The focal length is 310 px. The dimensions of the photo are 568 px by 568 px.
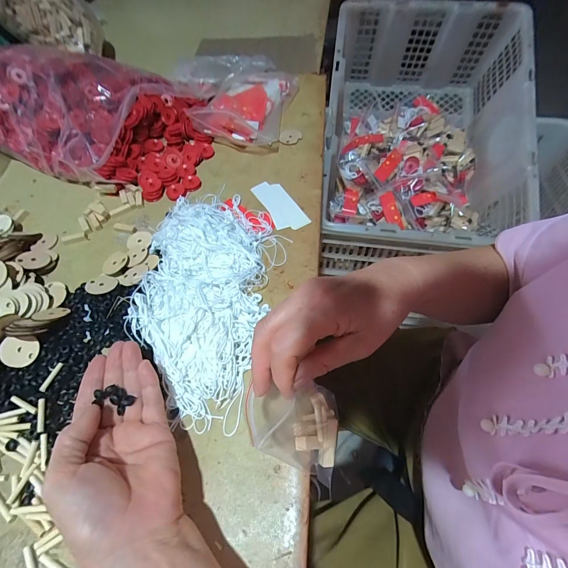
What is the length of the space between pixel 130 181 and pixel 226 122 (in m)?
0.179

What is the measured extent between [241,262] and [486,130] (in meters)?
0.607

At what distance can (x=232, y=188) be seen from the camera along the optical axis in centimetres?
47.2

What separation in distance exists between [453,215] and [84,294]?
61.7 cm

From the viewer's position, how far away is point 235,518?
0.254 meters

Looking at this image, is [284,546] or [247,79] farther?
[247,79]

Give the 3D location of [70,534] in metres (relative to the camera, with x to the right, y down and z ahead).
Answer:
(-0.125, 0.146, 0.182)

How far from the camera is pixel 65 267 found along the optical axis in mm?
405

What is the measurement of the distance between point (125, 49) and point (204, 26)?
11.53 inches

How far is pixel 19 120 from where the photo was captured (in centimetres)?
46.4

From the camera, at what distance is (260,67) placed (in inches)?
22.04

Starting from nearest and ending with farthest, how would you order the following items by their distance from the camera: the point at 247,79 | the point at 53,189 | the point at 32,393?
the point at 32,393 → the point at 53,189 → the point at 247,79

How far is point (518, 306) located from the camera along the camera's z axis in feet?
0.935

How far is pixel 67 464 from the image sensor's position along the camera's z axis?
204mm

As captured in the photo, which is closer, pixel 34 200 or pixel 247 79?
pixel 34 200

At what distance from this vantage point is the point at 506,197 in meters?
0.560

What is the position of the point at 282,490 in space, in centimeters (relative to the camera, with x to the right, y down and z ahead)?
(-0.2, 17.4, 26.2)

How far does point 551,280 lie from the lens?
0.826 ft

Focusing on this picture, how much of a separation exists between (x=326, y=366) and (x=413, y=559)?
28.6 cm

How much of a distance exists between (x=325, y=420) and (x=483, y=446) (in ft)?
0.426

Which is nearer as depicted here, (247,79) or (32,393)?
(32,393)

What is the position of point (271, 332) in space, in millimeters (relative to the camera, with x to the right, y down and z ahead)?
(-9, 34, 222)

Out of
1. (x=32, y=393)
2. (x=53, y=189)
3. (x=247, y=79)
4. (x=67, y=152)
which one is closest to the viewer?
(x=32, y=393)
